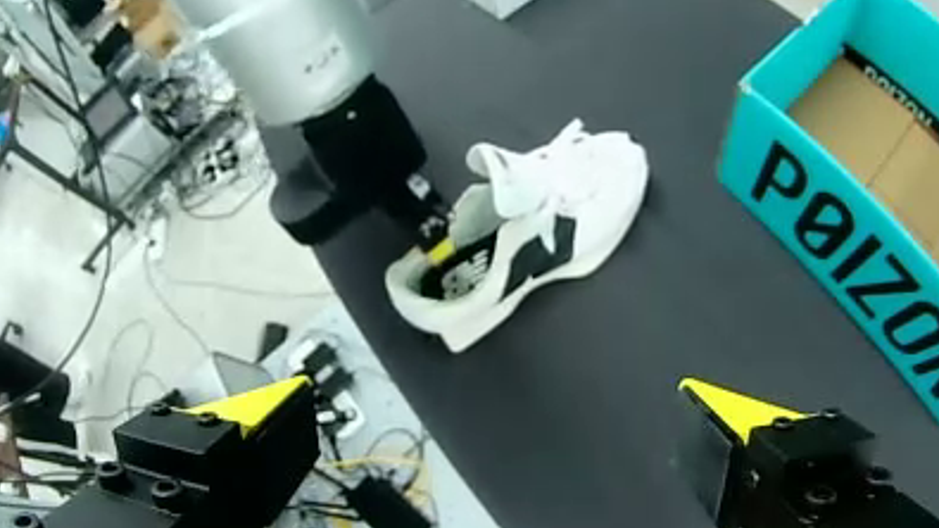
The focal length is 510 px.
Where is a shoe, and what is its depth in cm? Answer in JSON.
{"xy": [550, 210], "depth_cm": 45.3}
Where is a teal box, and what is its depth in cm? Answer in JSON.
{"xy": [835, 234], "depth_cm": 37.9}
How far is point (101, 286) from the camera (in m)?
1.714
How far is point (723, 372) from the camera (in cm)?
43.4
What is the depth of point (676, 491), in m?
0.396
